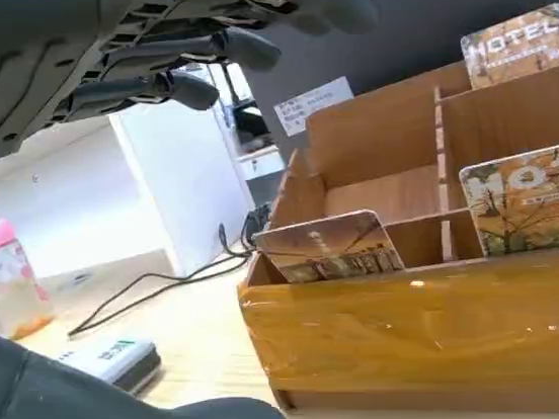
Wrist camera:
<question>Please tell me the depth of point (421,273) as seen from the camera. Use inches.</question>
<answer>7 inches</answer>
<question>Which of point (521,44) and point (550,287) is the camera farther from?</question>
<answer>point (521,44)</answer>
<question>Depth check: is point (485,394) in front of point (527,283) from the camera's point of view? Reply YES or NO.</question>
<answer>NO</answer>
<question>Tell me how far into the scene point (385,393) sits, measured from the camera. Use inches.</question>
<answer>8 inches</answer>
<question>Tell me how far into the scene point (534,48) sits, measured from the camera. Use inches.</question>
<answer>10 inches</answer>
